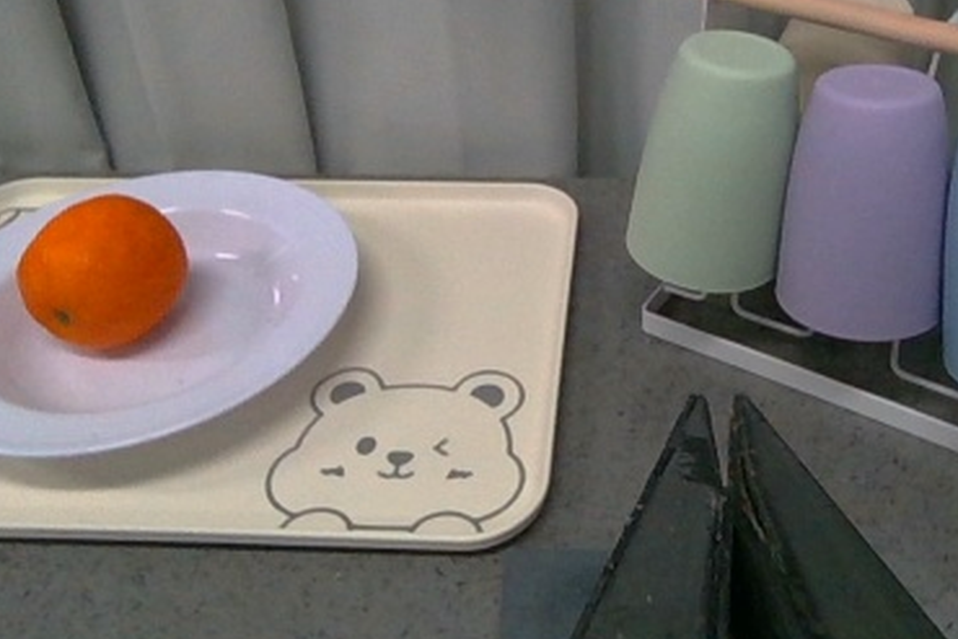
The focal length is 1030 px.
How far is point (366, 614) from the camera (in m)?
0.410
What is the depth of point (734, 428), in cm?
9.3
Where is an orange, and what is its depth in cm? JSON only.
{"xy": [102, 270], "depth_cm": 50.1}
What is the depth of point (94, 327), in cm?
50.7
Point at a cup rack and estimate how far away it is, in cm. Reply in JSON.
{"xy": [891, 384], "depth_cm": 50.6}
